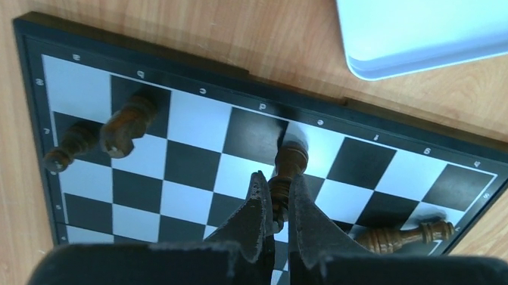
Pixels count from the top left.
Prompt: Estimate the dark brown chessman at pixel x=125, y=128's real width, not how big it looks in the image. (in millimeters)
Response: Just about 16 mm.

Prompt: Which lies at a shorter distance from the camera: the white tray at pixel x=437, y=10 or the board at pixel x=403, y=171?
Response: Pretty sure it's the white tray.

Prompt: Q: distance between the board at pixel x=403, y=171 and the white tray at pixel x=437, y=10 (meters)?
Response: Close to 0.089 m.

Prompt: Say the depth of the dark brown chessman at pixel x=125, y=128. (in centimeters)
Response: 14.9 cm from the camera.

